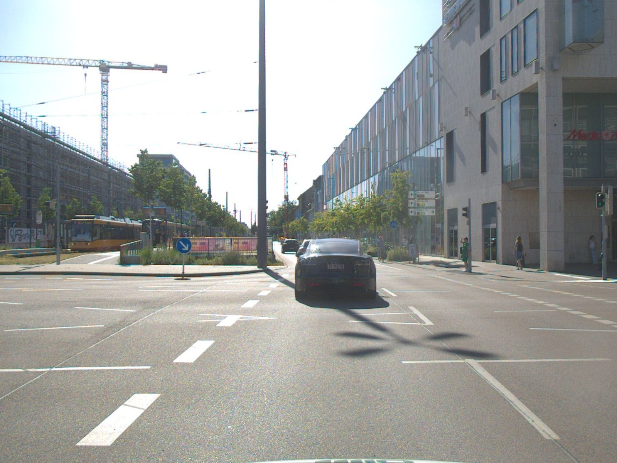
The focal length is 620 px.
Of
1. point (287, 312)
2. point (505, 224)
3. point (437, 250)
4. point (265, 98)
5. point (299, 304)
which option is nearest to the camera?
point (287, 312)

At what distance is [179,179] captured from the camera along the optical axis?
4520cm

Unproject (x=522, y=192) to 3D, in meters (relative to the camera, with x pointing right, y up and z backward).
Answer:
(12.62, 2.20, -36.21)

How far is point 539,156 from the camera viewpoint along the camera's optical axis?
31.0 m

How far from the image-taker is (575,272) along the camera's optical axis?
1119 inches

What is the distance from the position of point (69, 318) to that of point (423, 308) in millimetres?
6915

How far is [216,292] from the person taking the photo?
56.6 feet

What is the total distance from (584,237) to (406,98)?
2875 centimetres

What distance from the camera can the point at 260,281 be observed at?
21.9m

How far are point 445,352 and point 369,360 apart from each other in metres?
1.17

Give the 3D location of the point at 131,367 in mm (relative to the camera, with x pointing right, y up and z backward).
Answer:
(-2008, -1475, -7170)

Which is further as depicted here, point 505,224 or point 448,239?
point 448,239

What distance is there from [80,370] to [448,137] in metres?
42.9

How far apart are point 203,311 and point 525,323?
6.16 meters

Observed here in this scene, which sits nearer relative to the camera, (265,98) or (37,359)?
(37,359)

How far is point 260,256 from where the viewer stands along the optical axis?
100 feet

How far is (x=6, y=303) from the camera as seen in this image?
14.1 metres

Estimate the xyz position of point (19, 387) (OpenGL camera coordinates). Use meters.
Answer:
(-2.90, -1.49, -6.37)

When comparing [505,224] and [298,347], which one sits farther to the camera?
[505,224]

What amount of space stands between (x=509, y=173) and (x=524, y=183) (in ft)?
4.03

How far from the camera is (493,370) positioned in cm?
703

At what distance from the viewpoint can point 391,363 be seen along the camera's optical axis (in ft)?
24.0

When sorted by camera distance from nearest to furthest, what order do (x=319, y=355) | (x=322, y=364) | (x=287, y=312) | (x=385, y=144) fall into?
1. (x=322, y=364)
2. (x=319, y=355)
3. (x=287, y=312)
4. (x=385, y=144)
